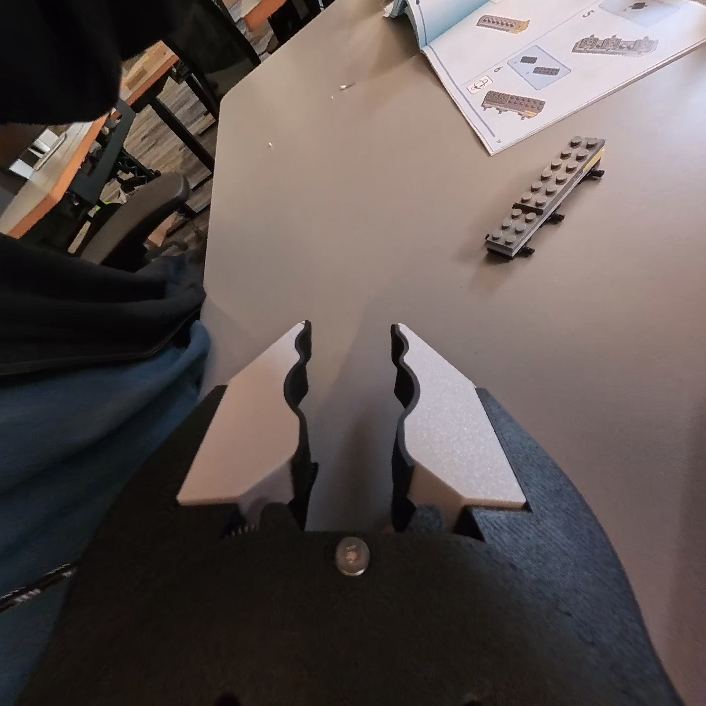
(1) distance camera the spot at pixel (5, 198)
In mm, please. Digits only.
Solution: 1722
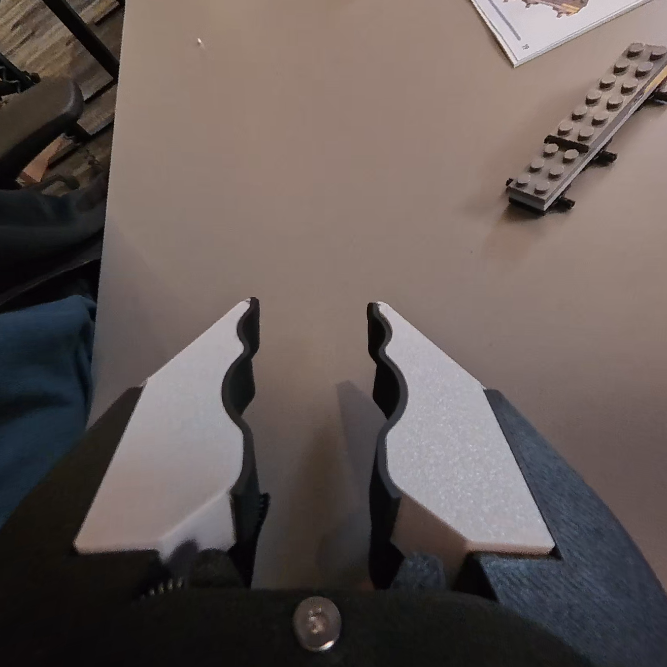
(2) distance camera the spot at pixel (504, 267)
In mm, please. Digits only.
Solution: 166
